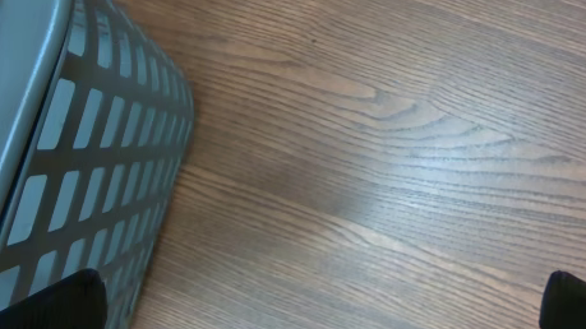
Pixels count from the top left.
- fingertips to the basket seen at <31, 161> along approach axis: 2.2 in
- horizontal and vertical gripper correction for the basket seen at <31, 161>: 3.9 in to the left and 0.2 in up
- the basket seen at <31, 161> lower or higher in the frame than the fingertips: higher
